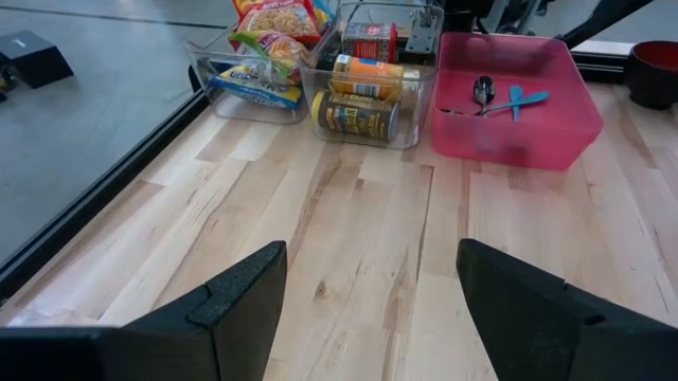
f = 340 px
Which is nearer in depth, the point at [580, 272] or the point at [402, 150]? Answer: The point at [580, 272]
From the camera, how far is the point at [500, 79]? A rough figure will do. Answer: 57 cm
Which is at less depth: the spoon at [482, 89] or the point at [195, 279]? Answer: The point at [195, 279]
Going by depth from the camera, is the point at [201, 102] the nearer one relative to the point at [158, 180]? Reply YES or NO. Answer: NO
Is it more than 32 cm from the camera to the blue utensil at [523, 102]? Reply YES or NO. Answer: YES
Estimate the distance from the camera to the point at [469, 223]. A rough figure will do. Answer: 36 cm
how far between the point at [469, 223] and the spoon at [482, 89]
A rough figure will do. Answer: 26 cm
